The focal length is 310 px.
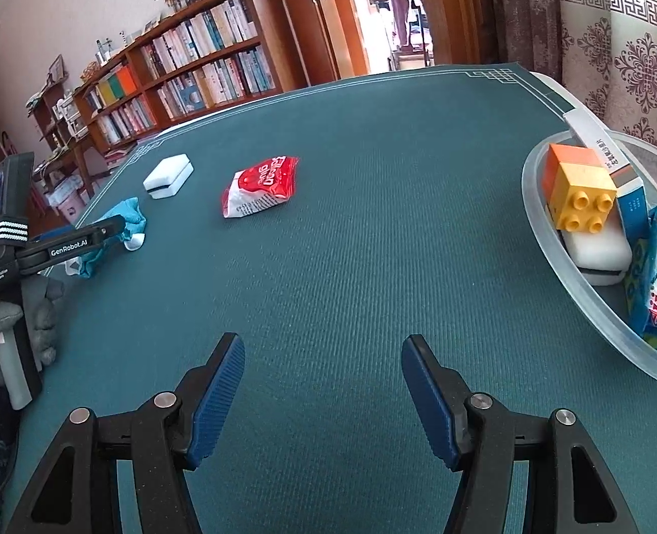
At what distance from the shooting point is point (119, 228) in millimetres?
255

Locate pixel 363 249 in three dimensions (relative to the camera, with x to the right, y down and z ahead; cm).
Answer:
(2.3, -1.1, 20.4)

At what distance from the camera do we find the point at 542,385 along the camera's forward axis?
11.7cm

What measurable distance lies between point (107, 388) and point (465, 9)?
2.731 ft

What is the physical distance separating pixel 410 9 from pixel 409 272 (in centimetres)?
267.0

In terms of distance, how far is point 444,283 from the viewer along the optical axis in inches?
6.72

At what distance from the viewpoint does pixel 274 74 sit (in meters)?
1.047

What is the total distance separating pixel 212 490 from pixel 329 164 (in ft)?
0.894

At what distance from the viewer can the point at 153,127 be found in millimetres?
1475

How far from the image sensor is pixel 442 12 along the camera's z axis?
0.384 metres

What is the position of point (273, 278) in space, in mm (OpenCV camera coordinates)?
(-37, 8, 207)

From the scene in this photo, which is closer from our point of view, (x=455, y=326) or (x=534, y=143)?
(x=455, y=326)

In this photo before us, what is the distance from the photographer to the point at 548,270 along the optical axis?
0.154m

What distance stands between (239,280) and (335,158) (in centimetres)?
15.2

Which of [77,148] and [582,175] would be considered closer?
[582,175]

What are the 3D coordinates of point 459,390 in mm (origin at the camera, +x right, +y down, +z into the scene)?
(39, 37, 81)

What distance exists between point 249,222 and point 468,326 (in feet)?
0.618

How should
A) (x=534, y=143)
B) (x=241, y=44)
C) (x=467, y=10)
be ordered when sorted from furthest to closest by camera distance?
(x=241, y=44)
(x=467, y=10)
(x=534, y=143)

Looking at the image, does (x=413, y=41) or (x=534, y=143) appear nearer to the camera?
(x=534, y=143)

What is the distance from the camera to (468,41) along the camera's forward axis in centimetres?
49.3

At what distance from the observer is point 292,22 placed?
3.360 feet

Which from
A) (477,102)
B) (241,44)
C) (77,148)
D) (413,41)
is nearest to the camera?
(477,102)

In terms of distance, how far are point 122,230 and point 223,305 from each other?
16.1 cm
